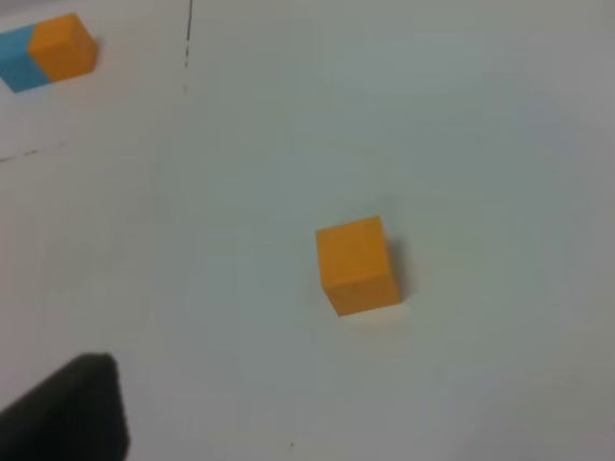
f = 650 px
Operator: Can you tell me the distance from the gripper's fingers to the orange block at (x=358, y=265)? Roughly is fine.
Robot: 8 in
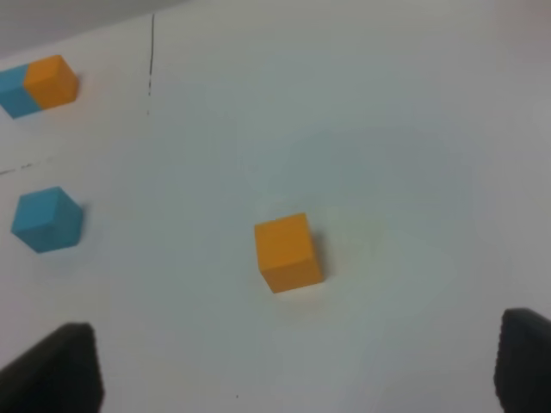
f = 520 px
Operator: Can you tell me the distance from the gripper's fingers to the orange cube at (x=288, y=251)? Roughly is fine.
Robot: 8 in
